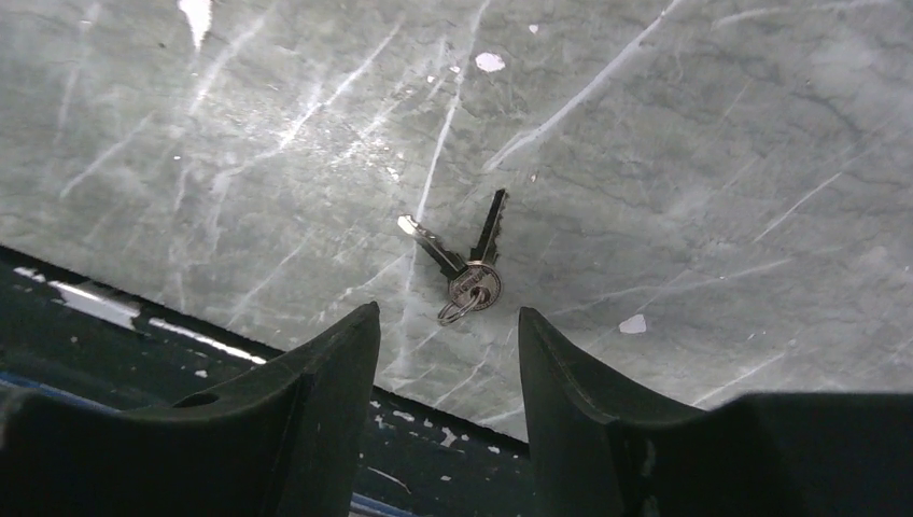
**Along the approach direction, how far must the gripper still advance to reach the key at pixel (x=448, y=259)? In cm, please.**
Approximately 2.4 centimeters.

